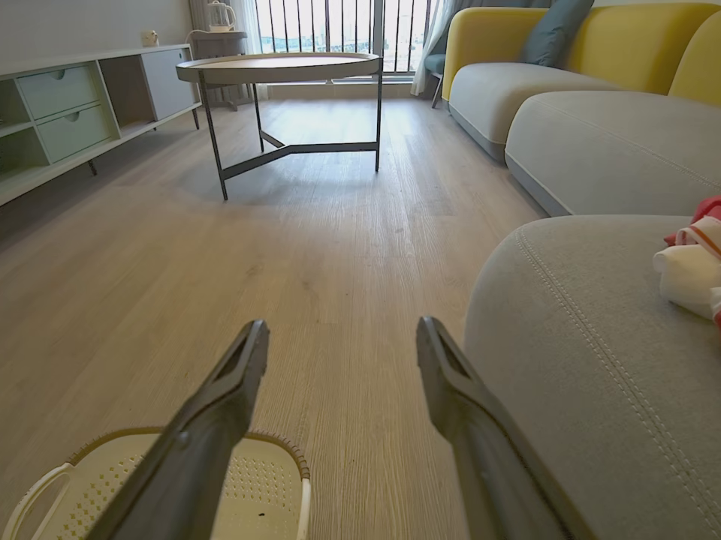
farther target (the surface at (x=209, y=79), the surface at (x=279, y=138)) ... the surface at (x=279, y=138)
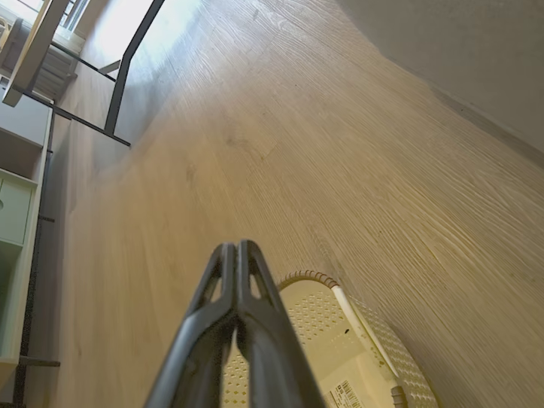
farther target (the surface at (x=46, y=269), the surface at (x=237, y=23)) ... the surface at (x=46, y=269)
